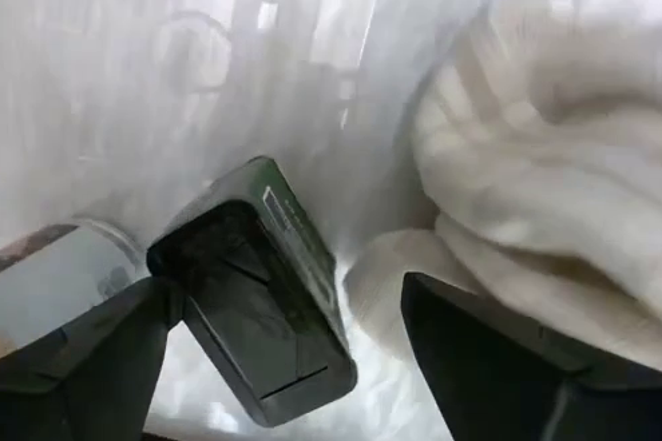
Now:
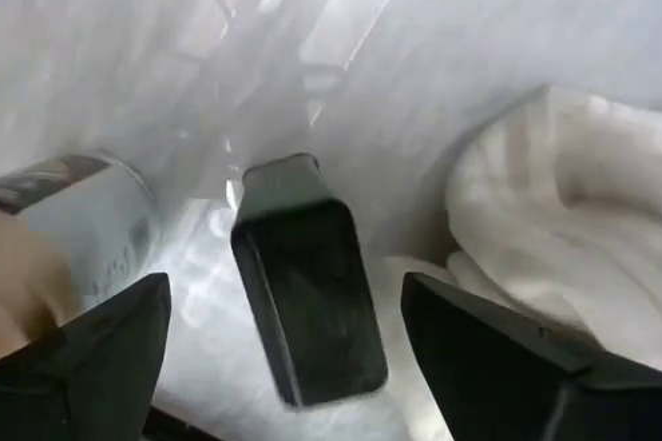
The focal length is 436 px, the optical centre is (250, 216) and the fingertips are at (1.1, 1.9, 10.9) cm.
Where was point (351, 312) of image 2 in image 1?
[291, 313]
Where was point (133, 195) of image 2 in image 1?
[107, 251]
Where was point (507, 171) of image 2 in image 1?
[472, 108]
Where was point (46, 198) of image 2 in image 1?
out of view
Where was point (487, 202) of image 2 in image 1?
[454, 150]
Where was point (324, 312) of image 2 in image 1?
[264, 317]
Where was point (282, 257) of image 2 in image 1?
[197, 274]
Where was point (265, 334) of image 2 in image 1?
[211, 354]
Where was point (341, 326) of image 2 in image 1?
[288, 329]
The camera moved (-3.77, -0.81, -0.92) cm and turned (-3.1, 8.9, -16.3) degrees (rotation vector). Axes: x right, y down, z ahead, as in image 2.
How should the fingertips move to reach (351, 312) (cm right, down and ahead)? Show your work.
Match in image 1: (291, 313)
Lens distortion: small
Without the rotation = (291, 313) rotated by (3.1, -8.9, 16.3) degrees = (199, 287)
Parallax in x = 199 - 351 = -152 px
Pixels from centre = 199 - 250 = -51 px
Depth = (focal length * move right - pixels from centre * move ahead) / parallax = (436 * (-3.77) - (-51) * (-0.92)) / (-152) = (-1643.72 - 46.92) / (-152) = -1690.64 / (-152) = 11.1 cm
Right of the camera = (x - centre x) * depth / focal length = (351 - 250) * 11.1 / 436 = 2.6 cm
Down from the camera = (y - centre y) * depth / focal length = (312 - 216) * 11.1 / 436 = 2.4 cm
Offset = (right, down, depth) - fingertips = (2.6, 2.4, 11.1) - (1.1, 1.9, 10.9) = (1.5, 0.5, 0.2) cm
Between the fingers? yes
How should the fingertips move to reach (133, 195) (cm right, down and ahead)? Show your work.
Match in image 1: (107, 251)
Lens distortion: small
Without the rotation = (107, 251) rotated by (3.1, -8.9, 16.3) degrees = (27, 175)
Parallax in x = 27 - 133 = -106 px
Pixels from centre = 27 - 250 = -223 px
Depth = (focal length * move right - pixels from centre * move ahead) / parallax = (436 * (-3.77) - (-223) * (-0.92)) / (-106) = (-1643.72 - 205.16) / (-106) = -1848.88 / (-106) = 17.4 cm
Right of the camera = (x - centre x) * depth / focal length = (133 - 250) * 17.4 / 436 = -4.7 cm
Down from the camera = (y - centre y) * depth / focal length = (195 - 216) * 17.4 / 436 = -0.8 cm
Offset = (right, down, depth) - fingertips = (-4.7, -0.8, 17.4) - (1.1, 1.9, 10.9) = (-5.8, -2.7, 6.5) cm
Between the fingers? no
